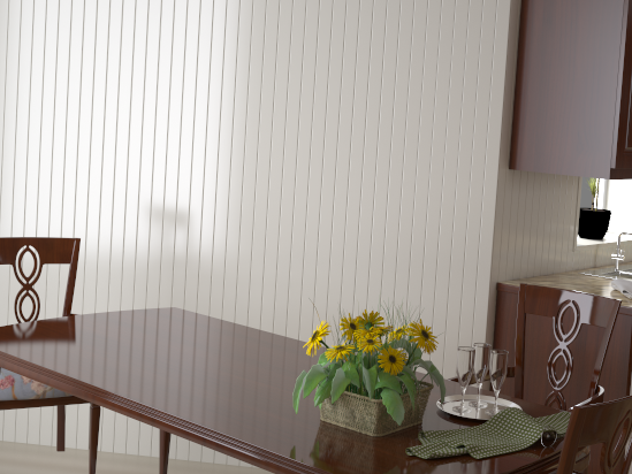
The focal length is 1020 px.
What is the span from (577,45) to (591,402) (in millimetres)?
1475

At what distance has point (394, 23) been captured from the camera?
386cm

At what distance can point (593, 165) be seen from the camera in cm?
364

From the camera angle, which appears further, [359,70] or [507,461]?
[359,70]

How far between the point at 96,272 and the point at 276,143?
91 cm

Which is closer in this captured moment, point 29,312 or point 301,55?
point 301,55

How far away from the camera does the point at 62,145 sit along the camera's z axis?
4188mm

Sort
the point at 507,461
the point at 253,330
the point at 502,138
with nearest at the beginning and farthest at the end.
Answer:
the point at 507,461 < the point at 253,330 < the point at 502,138

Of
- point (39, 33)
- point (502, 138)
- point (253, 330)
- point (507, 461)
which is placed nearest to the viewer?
point (507, 461)

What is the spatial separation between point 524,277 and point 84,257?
178 cm

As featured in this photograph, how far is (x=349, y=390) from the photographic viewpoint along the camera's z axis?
2283 millimetres

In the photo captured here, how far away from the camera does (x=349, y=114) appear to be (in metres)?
3.94

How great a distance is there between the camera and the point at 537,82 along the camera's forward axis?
379 cm

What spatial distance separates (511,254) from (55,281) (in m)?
1.84

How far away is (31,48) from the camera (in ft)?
13.7

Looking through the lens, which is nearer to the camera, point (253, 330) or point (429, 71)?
point (253, 330)

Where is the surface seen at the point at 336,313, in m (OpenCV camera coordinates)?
(0.08, 0.30, 4.04)

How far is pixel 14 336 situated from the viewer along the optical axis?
2921mm

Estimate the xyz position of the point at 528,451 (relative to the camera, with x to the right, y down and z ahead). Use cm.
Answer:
(44, 45, 211)

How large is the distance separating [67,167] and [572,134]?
2.01 m

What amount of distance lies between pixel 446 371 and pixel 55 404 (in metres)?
1.48

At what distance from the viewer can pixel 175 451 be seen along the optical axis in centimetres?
423

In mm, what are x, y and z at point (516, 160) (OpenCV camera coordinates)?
(773, -295, 3872)
